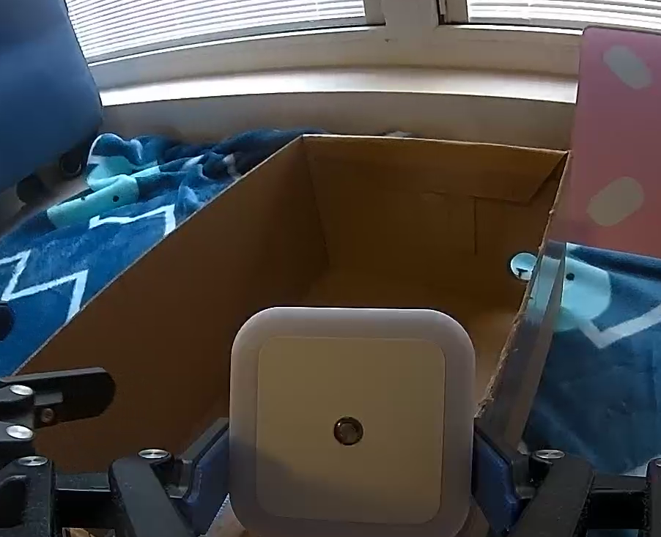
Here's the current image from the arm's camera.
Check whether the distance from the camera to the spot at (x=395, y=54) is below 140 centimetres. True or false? true
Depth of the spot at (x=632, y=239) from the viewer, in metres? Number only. 0.439
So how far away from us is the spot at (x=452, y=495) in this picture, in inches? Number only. 4.4
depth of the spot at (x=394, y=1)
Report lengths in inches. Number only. 25.1
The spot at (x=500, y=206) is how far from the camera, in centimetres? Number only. 37.2
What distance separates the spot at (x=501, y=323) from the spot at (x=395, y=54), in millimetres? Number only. 427
